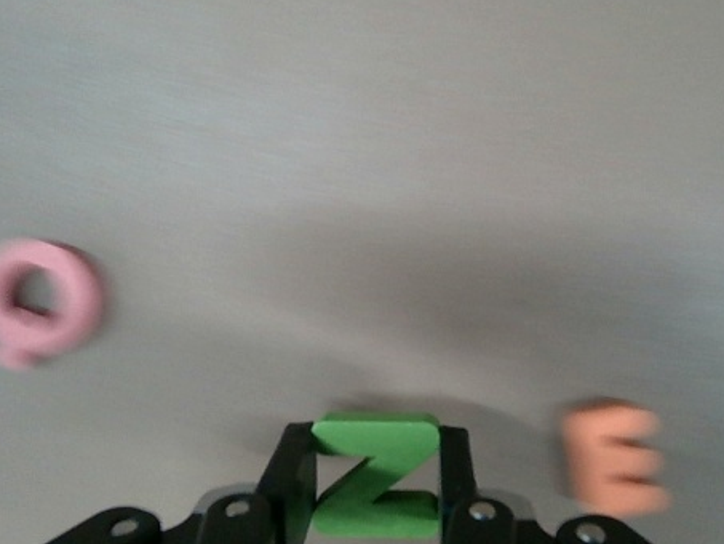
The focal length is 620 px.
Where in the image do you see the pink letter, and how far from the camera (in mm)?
(39, 301), 193 mm

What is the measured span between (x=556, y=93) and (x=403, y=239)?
6.2 cm

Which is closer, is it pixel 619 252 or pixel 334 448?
pixel 334 448

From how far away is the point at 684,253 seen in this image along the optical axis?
178 millimetres

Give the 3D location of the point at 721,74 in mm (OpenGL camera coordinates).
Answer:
(107, 58, -172)

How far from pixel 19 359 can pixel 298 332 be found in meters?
0.08

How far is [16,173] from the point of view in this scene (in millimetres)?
190

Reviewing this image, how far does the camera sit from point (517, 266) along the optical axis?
0.18 m

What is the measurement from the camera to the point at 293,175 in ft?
0.60

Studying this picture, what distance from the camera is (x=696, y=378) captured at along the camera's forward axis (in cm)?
18.1

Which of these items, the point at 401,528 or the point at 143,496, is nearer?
the point at 401,528

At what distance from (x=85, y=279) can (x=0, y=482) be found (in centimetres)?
7.1

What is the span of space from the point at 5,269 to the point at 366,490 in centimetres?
12.3

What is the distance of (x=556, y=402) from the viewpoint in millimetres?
185

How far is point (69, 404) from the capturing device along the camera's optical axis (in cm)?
19.6

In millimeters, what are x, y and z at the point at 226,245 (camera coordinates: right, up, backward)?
(-40, 8, -188)

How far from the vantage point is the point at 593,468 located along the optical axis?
7.05 inches

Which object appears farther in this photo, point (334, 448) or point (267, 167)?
point (267, 167)
